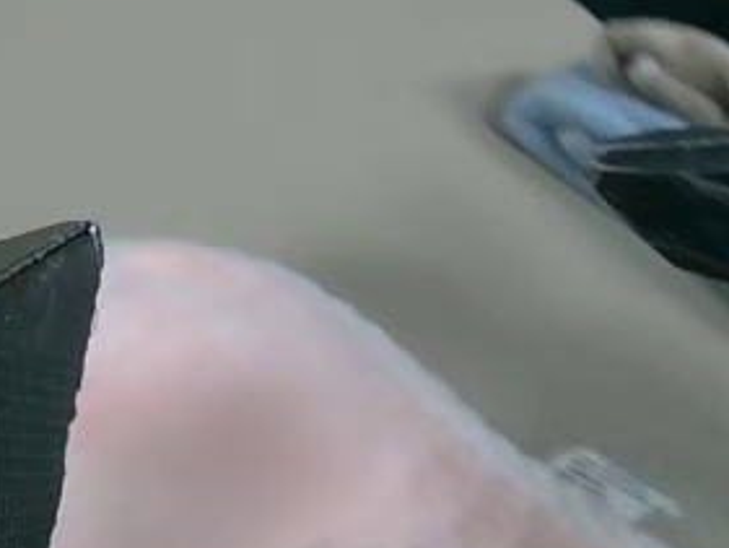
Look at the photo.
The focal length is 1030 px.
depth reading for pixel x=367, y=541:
191 mm
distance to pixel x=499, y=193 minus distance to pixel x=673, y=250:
201 mm
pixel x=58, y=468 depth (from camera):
95 mm
